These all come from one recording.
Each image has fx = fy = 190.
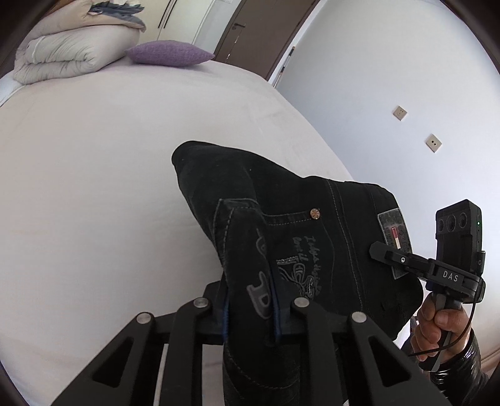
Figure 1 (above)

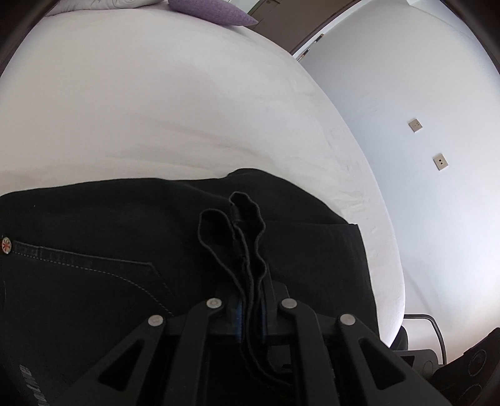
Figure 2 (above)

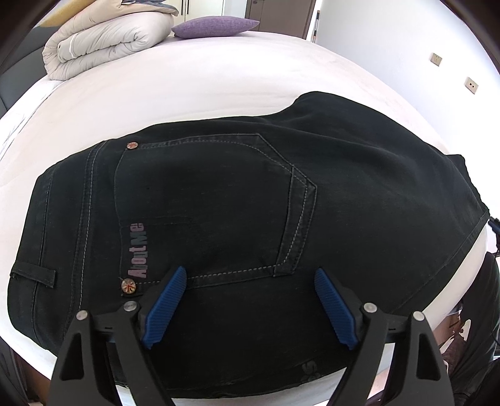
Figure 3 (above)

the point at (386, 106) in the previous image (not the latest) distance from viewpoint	1.001 m
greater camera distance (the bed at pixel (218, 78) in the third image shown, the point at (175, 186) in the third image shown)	the bed at pixel (218, 78) in the third image shown
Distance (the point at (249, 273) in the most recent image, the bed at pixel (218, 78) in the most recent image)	0.303 m
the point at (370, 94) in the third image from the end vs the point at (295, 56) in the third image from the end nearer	the point at (370, 94) in the third image from the end
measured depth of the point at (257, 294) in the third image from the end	0.083 m
